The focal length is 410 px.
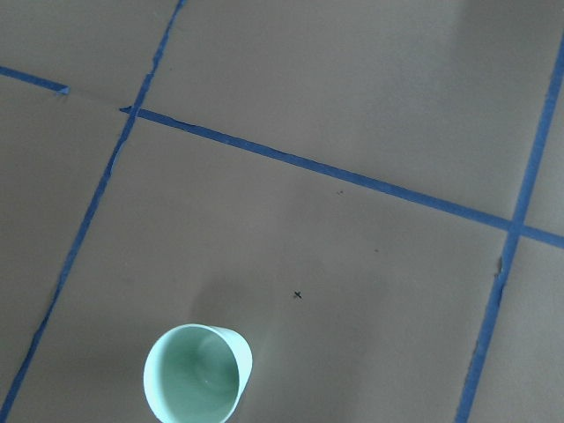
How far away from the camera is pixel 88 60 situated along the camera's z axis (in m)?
0.468

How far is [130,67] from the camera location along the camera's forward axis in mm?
458

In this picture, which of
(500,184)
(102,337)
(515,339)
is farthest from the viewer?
(102,337)

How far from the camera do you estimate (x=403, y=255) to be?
1.230 ft

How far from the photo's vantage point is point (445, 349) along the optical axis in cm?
35.5

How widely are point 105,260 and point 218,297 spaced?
0.417 ft

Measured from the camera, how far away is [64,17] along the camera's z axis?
0.486 m

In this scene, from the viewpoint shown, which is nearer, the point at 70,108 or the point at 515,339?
the point at 515,339

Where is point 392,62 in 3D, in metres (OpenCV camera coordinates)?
(0.111, -0.150, 0.412)

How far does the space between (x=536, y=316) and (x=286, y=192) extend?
0.246m

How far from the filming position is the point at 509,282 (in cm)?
35.7

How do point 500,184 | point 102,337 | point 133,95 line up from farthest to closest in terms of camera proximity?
point 133,95
point 102,337
point 500,184

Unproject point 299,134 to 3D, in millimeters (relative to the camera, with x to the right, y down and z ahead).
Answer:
(16, -77, 413)

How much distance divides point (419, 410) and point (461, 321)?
3.33 inches

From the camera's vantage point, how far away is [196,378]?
372mm

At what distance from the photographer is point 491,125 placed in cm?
38.5

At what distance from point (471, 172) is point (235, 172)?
0.226 metres

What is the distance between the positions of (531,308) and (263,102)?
316 mm

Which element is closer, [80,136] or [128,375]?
[128,375]

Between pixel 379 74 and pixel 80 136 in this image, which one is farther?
pixel 80 136

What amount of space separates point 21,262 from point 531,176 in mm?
515

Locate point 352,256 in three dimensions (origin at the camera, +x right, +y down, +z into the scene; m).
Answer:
(0.065, 0.044, 0.381)

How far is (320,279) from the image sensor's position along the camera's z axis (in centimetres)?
38.2
